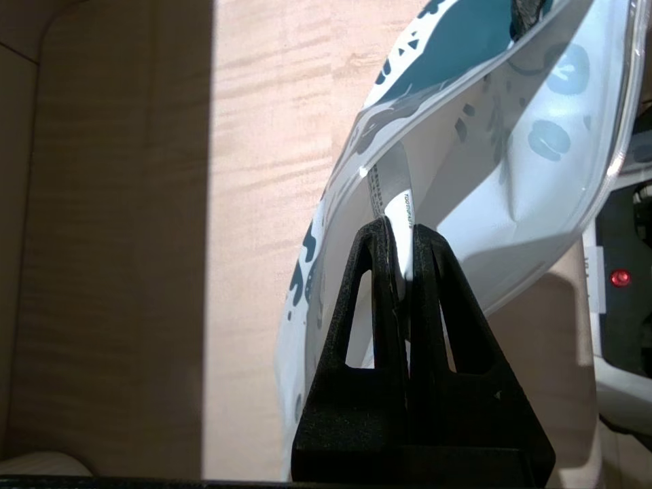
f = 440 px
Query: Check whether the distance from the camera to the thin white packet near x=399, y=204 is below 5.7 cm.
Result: No.
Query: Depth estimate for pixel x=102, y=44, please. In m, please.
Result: Around 0.328 m.
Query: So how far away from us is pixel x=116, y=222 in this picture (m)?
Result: Around 0.302 m.
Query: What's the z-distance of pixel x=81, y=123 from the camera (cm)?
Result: Around 32.5 cm.
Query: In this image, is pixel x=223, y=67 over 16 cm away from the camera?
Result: Yes.
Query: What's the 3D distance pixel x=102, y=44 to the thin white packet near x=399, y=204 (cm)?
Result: Around 30.3 cm.
